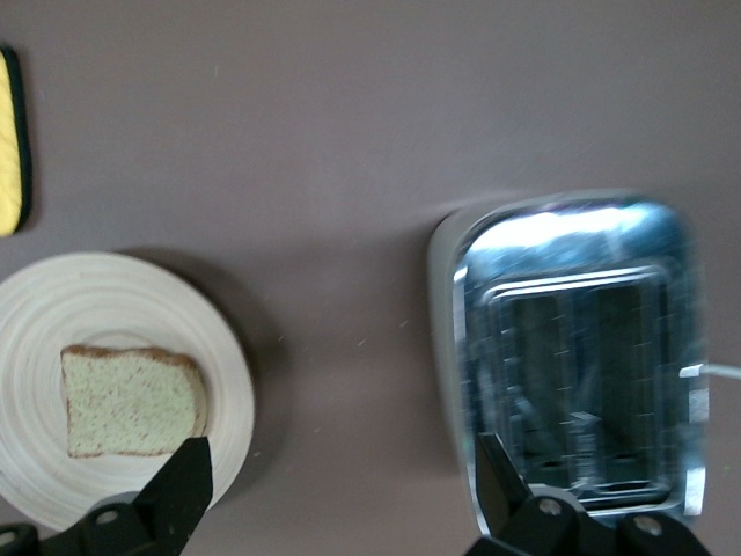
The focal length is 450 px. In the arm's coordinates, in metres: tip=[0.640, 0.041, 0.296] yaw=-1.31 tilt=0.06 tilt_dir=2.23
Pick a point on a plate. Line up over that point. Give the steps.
Plate: pixel (107, 300)
Where the gripper would land: (375, 296)
Error right in the picture ≈ -0.270 m
Error up in the picture ≈ 0.001 m
Picture right, in the arm's axes = (cos(yaw), sin(yaw)) = (cos(-1.31), sin(-1.31)) = (0.258, -0.966)
Picture up, in the arm's axes = (-sin(yaw), cos(yaw)) = (0.966, 0.258)
Move = error right × picture right + error up × picture up = -0.270 × (0.258, -0.966) + 0.001 × (0.966, 0.258) = (-0.069, 0.261) m
New position = tip + move = (0.640, 0.041) + (-0.069, 0.261) = (0.571, 0.302) m
Distance to move = √((-0.069)² + 0.261²) = 0.270 m
Already lined up (within 0.02 m)? 0.270 ≥ 0.02, so no
